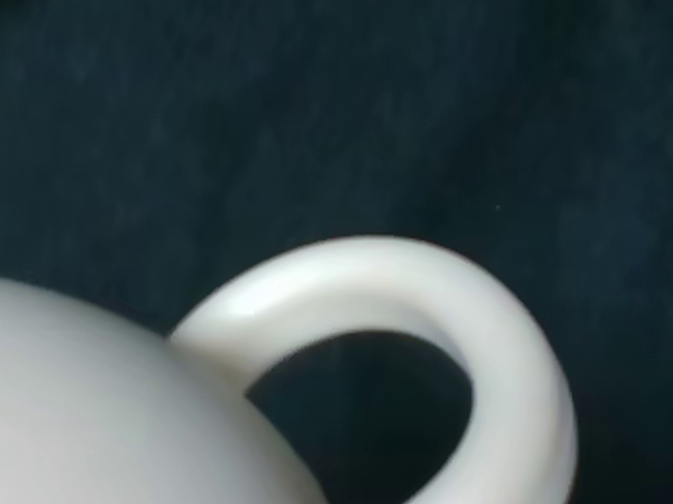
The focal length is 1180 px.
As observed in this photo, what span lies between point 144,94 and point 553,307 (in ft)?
0.362

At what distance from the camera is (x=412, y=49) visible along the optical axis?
10.78 inches

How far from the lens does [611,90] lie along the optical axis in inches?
10.93

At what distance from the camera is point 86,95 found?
0.899ft

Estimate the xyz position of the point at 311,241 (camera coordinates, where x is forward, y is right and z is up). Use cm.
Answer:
(28.3, -0.6, 0.3)

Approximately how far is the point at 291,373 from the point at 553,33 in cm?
10.1

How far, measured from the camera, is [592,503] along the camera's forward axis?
302mm

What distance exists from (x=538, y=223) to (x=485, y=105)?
0.031m

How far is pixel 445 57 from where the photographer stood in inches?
10.81

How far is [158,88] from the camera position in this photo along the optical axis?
0.274 metres

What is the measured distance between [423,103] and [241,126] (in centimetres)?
4.3

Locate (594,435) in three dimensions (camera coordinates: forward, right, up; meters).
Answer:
(0.297, 0.064, -0.046)

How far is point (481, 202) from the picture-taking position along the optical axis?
0.283 metres

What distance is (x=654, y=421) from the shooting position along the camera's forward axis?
0.297 m

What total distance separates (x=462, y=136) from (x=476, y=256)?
0.096ft

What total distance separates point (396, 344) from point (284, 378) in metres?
0.029

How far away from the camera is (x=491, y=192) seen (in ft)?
0.926

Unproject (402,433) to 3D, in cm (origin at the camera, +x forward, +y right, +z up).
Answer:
(29.5, 1.7, -4.5)
